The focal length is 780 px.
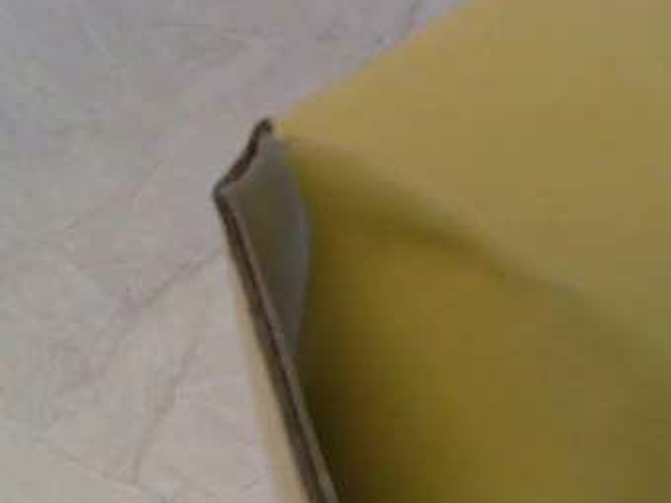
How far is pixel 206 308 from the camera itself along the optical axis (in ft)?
1.103

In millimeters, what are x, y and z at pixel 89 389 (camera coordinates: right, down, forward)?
(-96, 54, 301)

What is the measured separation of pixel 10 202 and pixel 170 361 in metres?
0.088

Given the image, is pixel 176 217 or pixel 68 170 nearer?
pixel 68 170

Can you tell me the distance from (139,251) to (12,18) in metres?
0.101

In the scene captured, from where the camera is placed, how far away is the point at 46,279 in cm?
29.7

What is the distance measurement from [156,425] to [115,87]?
0.458 ft

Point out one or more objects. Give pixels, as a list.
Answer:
- yellow cardboard (618,271)

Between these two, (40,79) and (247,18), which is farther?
(247,18)

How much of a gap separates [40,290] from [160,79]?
0.343 ft

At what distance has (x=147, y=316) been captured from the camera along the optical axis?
0.319m

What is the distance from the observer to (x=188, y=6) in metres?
0.350

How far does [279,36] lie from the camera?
377mm

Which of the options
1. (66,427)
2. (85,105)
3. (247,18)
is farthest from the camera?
(247,18)

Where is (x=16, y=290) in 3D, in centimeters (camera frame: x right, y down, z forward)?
(-11.9, 1.5, 29.1)

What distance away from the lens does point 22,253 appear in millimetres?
293

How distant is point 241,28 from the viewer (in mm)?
365

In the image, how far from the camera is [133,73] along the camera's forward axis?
1.082 ft
